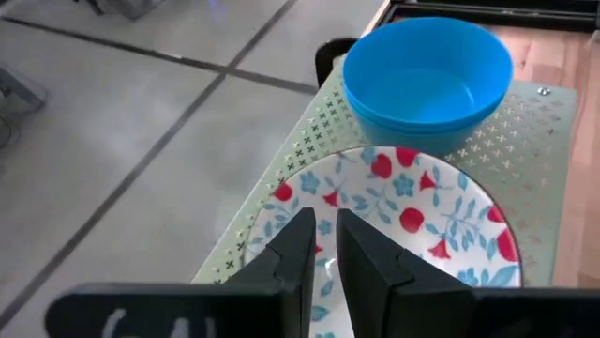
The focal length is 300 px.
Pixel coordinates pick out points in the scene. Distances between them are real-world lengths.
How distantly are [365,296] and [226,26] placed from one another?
2.734 m

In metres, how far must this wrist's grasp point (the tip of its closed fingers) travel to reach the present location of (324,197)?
0.076

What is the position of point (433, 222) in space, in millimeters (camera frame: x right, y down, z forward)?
(73, 28, 167)

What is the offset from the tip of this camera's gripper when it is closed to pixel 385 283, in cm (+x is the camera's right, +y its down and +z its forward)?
(0.7, 0.4, -4.8)

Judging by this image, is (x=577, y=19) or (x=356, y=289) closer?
(x=356, y=289)

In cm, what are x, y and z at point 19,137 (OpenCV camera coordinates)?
(-205.1, -24.8, 218.0)

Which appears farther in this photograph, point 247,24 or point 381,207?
point 247,24

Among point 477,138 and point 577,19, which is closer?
point 477,138

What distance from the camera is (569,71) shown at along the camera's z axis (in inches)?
17.18

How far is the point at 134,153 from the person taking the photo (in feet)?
5.916

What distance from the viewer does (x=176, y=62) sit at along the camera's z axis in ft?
7.512

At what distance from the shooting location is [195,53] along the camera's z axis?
2316mm

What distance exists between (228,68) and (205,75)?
0.166 meters

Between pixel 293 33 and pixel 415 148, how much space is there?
7.195 ft

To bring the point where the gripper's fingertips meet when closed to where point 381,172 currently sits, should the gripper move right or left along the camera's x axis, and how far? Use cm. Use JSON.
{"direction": "right", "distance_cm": 3.6}

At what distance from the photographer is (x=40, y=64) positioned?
9.137 feet

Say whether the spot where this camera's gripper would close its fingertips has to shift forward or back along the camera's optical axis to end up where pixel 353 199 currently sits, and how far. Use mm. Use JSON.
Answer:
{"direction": "forward", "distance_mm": 78}

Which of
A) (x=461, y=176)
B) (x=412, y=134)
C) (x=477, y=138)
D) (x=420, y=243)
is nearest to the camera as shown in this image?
(x=461, y=176)

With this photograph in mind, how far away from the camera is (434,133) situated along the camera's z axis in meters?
0.203

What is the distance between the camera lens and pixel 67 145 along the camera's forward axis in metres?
2.001

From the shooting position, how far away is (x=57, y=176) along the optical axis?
184.4cm

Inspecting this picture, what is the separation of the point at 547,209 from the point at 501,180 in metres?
0.033

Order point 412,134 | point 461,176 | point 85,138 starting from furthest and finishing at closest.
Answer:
1. point 85,138
2. point 412,134
3. point 461,176

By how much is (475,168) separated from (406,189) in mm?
98

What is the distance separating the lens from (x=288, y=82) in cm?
187.2

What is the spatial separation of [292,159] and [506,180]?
0.557 ft

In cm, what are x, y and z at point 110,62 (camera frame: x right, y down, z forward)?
(-160.7, -91.6, 252.1)
